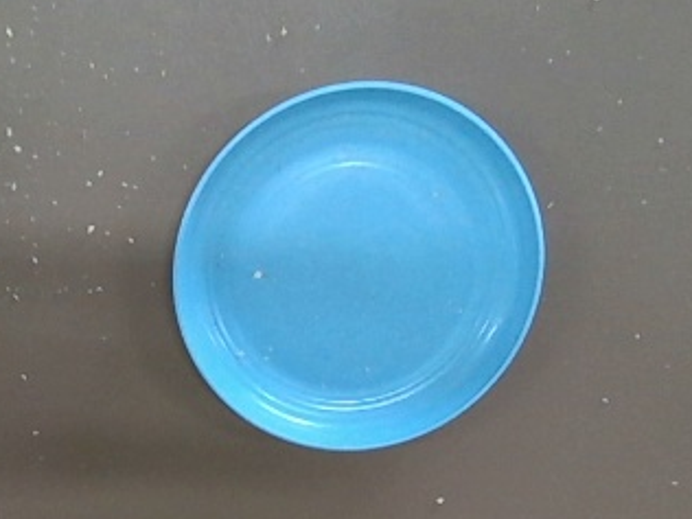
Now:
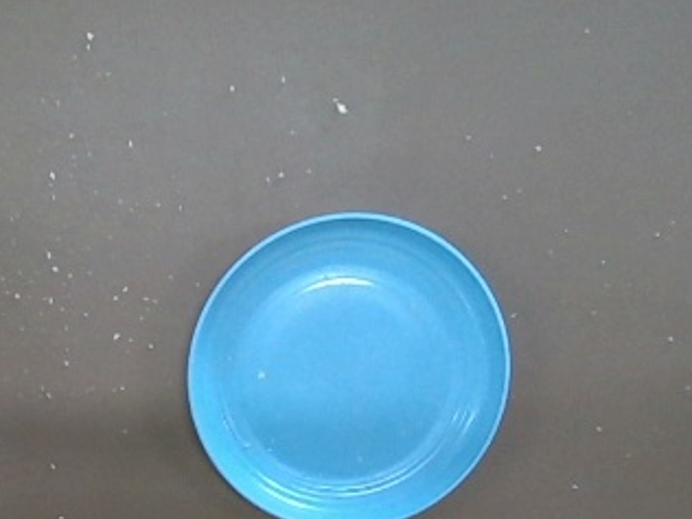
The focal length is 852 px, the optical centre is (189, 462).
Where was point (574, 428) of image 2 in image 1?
[610, 334]
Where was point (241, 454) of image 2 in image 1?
[234, 364]
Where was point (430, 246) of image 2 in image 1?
[459, 122]
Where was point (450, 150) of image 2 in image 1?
out of view
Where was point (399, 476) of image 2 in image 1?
[411, 389]
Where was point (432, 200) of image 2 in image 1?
[464, 63]
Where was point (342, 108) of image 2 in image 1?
out of view
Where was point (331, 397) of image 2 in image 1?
[337, 300]
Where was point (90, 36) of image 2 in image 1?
out of view
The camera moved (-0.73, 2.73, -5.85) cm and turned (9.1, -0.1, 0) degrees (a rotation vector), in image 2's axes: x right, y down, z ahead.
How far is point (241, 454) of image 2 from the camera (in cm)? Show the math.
In image 1: (234, 364)
Lens distortion: small
Without the rotation = (234, 364) rotated by (-9.1, 0.1, 0) degrees = (235, 500)
Shift in y = 500 - 454 = 46 px
Pixels from centre = 500 - 462 = 38 px
Depth = (focal length * move down - pixels from centre * move ahead) / shift = (852 * 2.73 - 38 * (-5.85)) / 46 = (2325.96 - (-222.3)) / 46 = 2548.26 / 46 = 55.4 cm
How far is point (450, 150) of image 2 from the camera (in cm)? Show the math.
In image 1: out of view, so can't triangulate
Depth by eye ~ 51.2 cm
